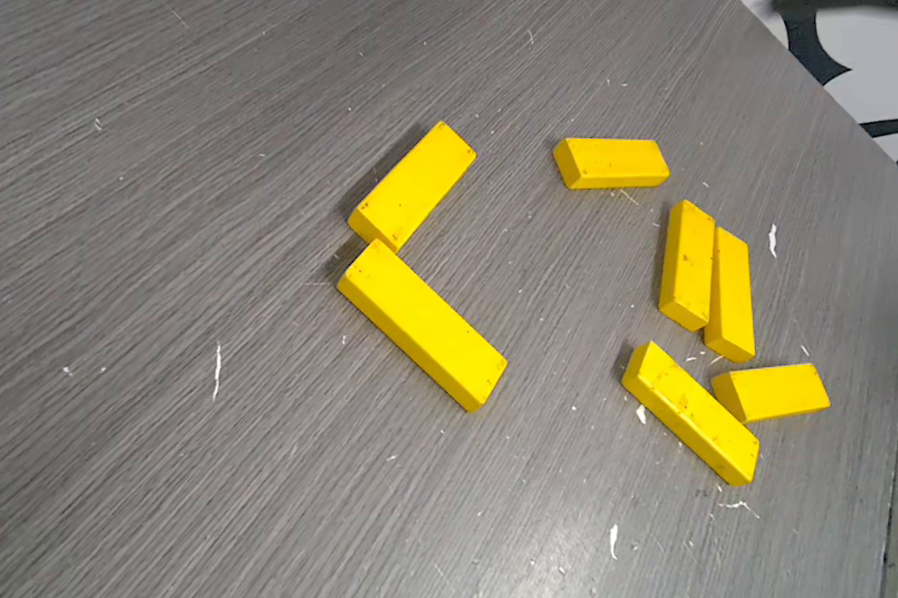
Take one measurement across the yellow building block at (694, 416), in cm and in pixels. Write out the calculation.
Physical span: about 9.6 cm
Edge pixels: (631, 357), (755, 472)
Span in the image = sqrt((755 - 631)^2 + (472 - 357)^2) = 169 px
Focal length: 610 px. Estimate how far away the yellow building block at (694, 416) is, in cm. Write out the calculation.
Depth = focal length * physical span / span in the image = 610 * 9.6 / 169 = 34.7 cm
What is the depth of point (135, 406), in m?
0.238
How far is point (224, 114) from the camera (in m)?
0.311
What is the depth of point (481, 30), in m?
0.428
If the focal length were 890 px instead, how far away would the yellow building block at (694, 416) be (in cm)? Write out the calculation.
Depth = focal length * physical span / span in the image = 890 * 9.6 / 169 = 50.6 cm
